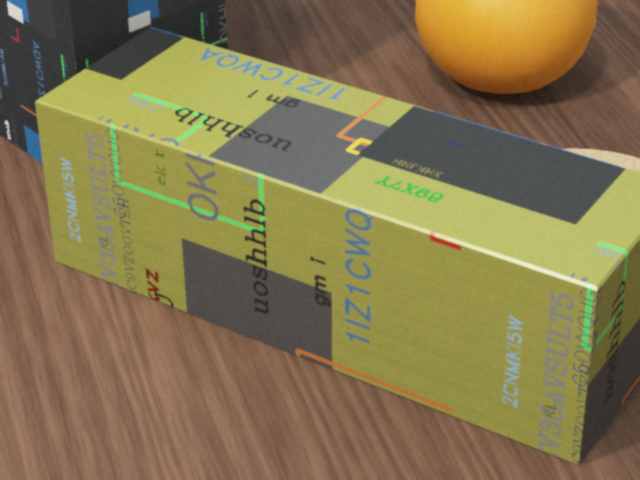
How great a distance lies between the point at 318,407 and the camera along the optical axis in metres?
0.528

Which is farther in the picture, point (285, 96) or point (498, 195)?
point (285, 96)

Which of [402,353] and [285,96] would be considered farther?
[285,96]

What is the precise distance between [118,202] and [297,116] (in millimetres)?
70

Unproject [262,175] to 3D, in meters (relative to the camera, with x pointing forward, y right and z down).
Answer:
(0.517, -0.018, -0.021)

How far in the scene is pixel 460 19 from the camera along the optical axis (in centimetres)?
65.8

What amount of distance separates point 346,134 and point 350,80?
17.5 centimetres

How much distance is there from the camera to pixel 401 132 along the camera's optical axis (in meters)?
0.538

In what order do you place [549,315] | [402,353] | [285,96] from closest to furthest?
[549,315] → [402,353] → [285,96]

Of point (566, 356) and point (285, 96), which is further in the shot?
point (285, 96)

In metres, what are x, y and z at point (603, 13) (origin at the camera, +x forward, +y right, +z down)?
(0.759, 0.132, -0.106)

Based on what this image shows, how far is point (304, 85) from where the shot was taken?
0.565m

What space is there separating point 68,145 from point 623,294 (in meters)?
0.198

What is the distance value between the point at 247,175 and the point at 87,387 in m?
0.090

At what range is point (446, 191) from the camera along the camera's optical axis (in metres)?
0.508

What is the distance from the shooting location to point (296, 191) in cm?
51.1

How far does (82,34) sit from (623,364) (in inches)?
9.11

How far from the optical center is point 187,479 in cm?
50.1

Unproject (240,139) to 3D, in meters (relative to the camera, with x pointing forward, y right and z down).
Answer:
(0.535, -0.026, -0.033)

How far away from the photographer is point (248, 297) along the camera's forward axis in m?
0.548

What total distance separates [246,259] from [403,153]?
0.063 metres

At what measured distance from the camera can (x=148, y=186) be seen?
54.8 cm

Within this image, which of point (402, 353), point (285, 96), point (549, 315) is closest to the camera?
point (549, 315)
